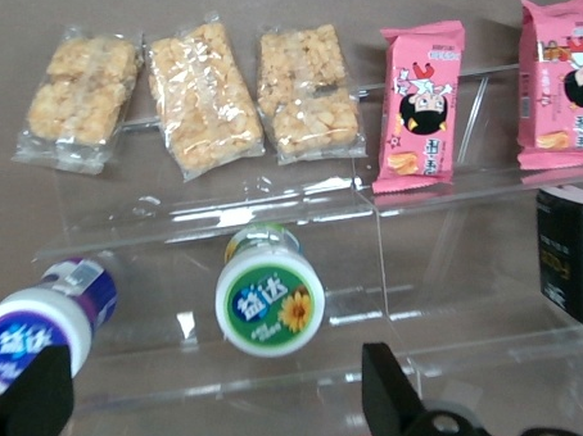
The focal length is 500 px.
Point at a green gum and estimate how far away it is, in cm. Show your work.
Position in the image: (271, 299)
Opposite edges: (216, 290), (322, 290)
Size in pixels = 322 - 216 = 106 px
Actual size ~ 5.4 cm
Distance from the camera = focal length * actual size / size in pixels = 500 * 5.4 / 106 = 25.5 cm
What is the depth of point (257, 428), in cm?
41.8
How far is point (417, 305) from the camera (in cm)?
42.1
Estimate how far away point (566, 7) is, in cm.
35.1
